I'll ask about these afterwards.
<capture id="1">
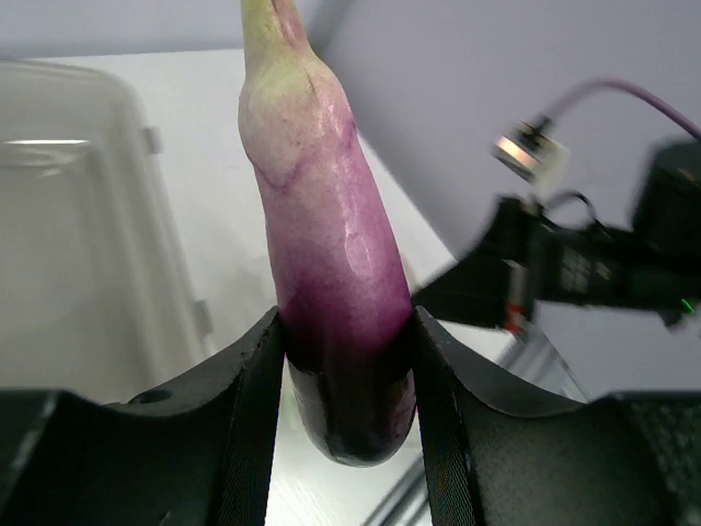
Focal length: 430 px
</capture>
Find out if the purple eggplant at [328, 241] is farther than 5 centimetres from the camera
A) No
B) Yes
B) Yes
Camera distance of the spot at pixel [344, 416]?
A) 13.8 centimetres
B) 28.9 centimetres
A) 13.8 centimetres
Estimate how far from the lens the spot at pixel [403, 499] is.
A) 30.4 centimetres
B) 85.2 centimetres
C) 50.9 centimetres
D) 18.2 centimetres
C) 50.9 centimetres
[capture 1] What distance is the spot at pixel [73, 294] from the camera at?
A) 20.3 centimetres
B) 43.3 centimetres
B) 43.3 centimetres
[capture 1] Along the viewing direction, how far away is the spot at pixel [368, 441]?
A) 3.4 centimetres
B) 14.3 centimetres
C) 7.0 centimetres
B) 14.3 centimetres
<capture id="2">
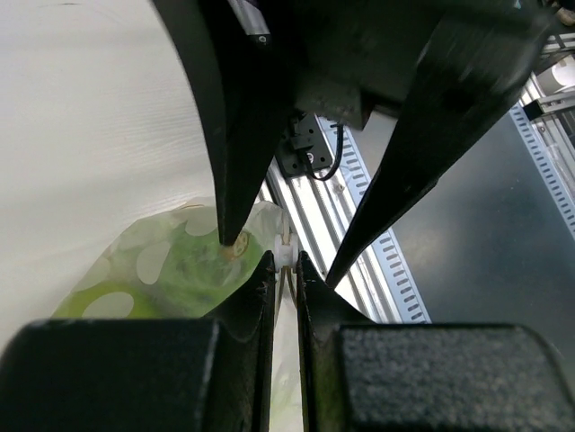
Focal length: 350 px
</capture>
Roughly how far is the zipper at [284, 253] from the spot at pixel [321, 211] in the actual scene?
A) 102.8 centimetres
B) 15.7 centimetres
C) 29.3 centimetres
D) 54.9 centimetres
C) 29.3 centimetres
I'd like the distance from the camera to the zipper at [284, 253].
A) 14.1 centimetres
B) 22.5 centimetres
A) 14.1 centimetres
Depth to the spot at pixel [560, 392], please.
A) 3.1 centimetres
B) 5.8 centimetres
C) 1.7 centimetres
A) 3.1 centimetres
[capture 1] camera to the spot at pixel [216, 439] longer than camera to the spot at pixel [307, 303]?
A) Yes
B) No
B) No
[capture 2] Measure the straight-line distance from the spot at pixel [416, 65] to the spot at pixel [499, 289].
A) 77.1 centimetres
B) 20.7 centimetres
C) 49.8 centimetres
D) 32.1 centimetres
C) 49.8 centimetres
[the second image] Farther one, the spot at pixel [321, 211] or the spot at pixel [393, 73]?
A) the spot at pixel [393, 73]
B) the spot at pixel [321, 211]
B) the spot at pixel [321, 211]
